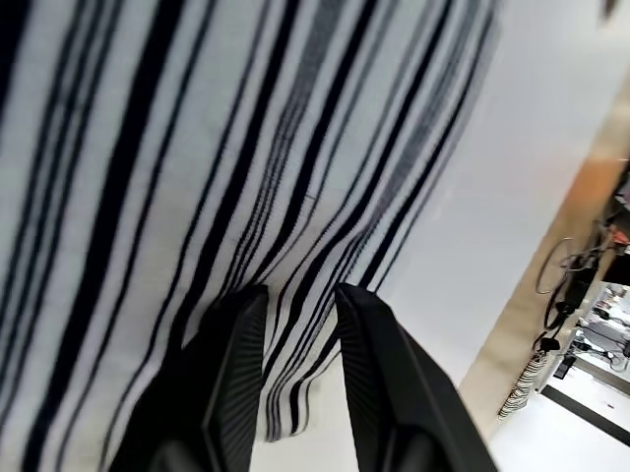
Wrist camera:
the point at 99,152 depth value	7 centimetres.
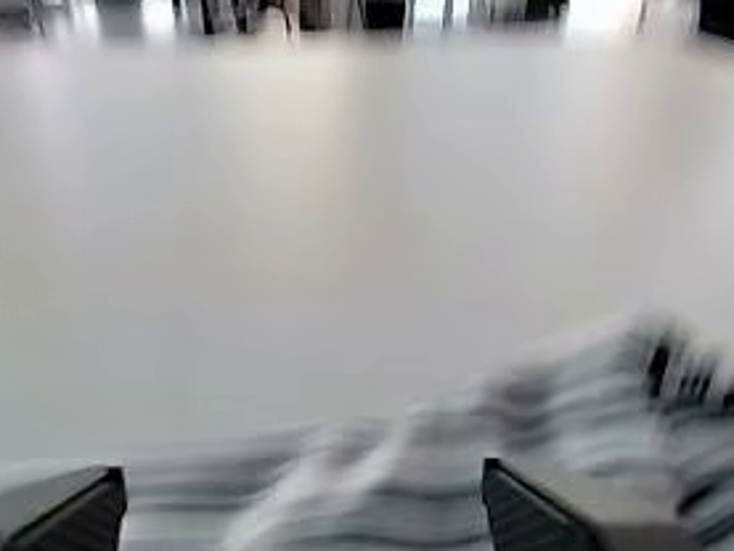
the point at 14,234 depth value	38 centimetres.
